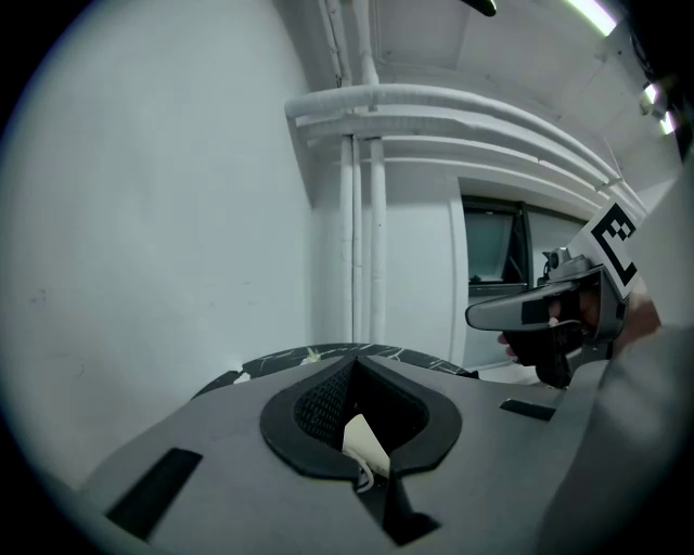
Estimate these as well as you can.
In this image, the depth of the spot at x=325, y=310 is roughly 112.9 centimetres.
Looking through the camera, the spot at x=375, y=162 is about 91.3 centimetres away.
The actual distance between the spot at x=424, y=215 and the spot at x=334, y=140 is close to 83.5 centimetres.
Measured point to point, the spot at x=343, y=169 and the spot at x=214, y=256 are 89.2 centimetres apart.
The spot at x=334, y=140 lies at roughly 96.6 centimetres from the camera.
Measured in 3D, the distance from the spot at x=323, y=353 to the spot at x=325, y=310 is 51.6 centimetres.
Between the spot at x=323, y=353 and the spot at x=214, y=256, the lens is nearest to the spot at x=214, y=256.
